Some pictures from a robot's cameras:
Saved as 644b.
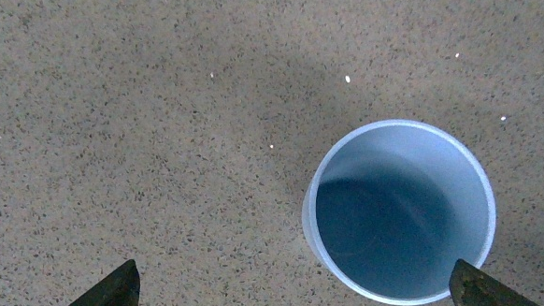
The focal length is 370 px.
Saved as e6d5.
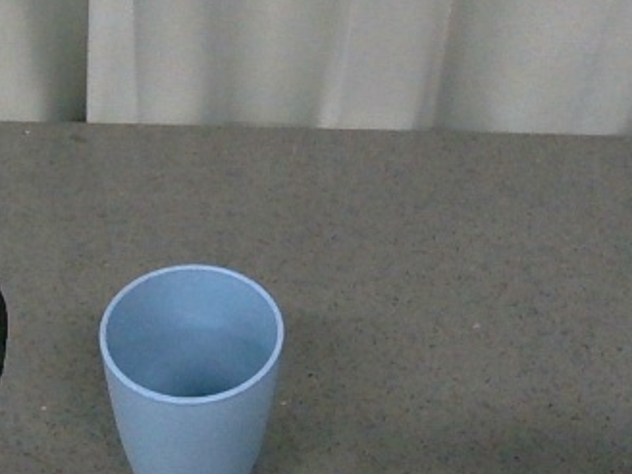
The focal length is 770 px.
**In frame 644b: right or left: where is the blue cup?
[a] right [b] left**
[a] right

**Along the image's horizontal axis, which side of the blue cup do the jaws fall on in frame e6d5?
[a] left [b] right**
[b] right

